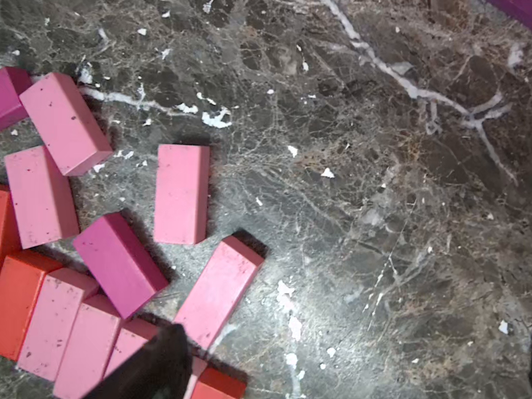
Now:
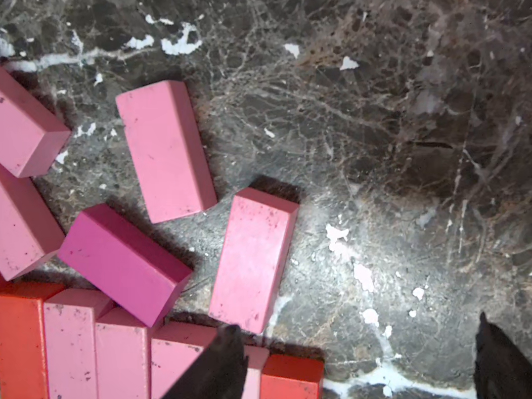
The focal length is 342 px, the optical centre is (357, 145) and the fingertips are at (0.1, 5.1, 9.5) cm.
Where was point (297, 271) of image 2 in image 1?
[248, 309]
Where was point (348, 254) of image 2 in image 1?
[288, 307]
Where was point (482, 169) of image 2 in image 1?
[398, 275]
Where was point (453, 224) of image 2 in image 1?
[368, 308]
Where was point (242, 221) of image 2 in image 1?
[220, 261]
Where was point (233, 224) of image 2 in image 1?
[213, 261]
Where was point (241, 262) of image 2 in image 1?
[210, 290]
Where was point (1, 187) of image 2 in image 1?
[47, 178]
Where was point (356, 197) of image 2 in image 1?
[306, 267]
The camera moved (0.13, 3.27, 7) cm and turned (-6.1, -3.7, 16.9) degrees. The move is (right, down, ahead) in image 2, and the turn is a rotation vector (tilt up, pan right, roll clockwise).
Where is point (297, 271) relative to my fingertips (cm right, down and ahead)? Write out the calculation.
In image 1: (248, 309)
Lens distortion: small, but non-square pixels can throw off triangulation
Depth by eye ≈ 17.9 cm
Right of the camera ≈ -3.1 cm
Down from the camera ≈ 6.2 cm
From the fingertips = (right, down, depth) − fingertips = (-3.1, 6.2, 17.9) − (0.1, 5.1, 9.5) = (-3.2, 1.1, 8.4) cm
Would the fingertips close on that exact spot? no
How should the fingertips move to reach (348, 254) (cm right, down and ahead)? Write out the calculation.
In image 1: (288, 307)
Lens distortion: small, but non-square pixels can throw off triangulation
Depth by eye ≈ 17.5 cm
Right of the camera ≈ -0.5 cm
Down from the camera ≈ 5.2 cm
From the fingertips = (right, down, depth) − fingertips = (-0.5, 5.2, 17.5) − (0.1, 5.1, 9.5) = (-0.6, 0.1, 8.0) cm
Would the fingertips close on that exact spot? no
